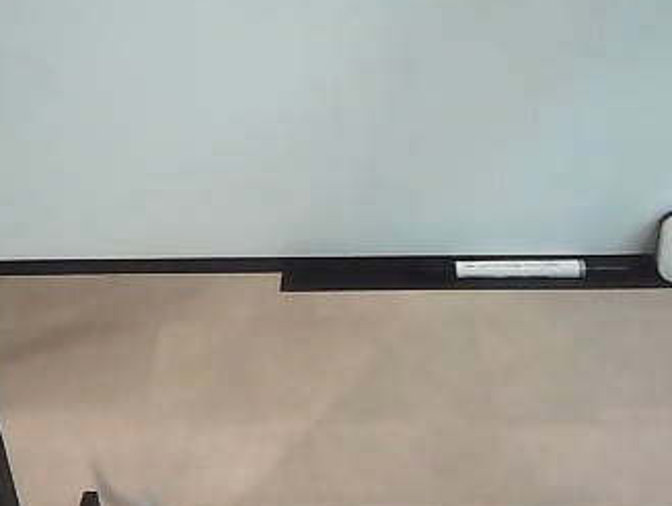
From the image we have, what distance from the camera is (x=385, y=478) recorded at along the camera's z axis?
1556mm

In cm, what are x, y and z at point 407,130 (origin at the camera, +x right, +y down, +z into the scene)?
(5.9, -10.1, 77.1)

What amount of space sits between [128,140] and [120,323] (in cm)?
118.8

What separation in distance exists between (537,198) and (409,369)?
100.3 cm

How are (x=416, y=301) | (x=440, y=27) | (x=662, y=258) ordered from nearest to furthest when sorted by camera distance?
1. (x=440, y=27)
2. (x=662, y=258)
3. (x=416, y=301)

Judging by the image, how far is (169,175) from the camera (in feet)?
2.609

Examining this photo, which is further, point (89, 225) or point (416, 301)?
point (416, 301)

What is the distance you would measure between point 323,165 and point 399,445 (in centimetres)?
92.4

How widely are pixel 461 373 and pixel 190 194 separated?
3.459 feet

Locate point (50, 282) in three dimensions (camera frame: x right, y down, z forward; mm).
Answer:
(-635, 68, 2044)

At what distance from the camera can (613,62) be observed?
2.419 ft

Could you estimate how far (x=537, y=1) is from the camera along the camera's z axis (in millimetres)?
708

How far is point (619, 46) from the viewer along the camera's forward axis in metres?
0.729

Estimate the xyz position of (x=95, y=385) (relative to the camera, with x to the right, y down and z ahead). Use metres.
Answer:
(-0.454, 0.251, 1.759)

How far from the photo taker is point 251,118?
0.764m

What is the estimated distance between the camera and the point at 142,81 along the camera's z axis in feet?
2.441

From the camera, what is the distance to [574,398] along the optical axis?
1701mm

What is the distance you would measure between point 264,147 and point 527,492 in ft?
3.122

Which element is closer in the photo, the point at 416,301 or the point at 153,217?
the point at 153,217

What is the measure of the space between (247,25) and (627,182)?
0.342 metres

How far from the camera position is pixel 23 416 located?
1695mm

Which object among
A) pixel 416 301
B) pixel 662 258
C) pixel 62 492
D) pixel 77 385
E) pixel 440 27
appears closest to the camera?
pixel 440 27
